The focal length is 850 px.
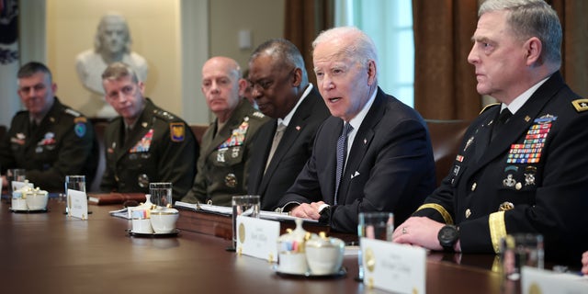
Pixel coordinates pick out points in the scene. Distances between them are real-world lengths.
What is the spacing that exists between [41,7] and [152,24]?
0.98 m

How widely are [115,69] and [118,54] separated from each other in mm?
2169

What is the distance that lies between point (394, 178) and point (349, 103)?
1.40 feet

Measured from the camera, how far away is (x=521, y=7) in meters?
2.57

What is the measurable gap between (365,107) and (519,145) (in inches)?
36.7

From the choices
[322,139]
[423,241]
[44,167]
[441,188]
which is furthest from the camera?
[44,167]

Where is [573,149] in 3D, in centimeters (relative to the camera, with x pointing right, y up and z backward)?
(77, -1, -234)

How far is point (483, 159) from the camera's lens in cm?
258

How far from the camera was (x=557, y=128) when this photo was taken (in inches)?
94.9

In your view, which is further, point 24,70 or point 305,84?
point 24,70

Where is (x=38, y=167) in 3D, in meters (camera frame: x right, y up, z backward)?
(-1.77, -0.14, -5.88)

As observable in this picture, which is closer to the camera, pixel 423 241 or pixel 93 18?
pixel 423 241

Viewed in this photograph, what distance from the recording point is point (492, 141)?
2.58 m

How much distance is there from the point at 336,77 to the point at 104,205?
136 centimetres

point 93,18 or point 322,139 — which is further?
point 93,18

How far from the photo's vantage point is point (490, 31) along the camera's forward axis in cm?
261

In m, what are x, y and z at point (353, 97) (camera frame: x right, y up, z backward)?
(0.23, 0.19, -3.27)

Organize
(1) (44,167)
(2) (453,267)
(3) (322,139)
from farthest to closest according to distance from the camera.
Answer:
(1) (44,167)
(3) (322,139)
(2) (453,267)

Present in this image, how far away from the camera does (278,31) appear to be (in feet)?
23.4

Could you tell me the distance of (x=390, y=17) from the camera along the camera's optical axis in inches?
238

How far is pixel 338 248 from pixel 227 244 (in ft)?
2.31

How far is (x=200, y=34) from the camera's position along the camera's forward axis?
7273mm

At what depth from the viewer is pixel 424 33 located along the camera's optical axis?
550 cm
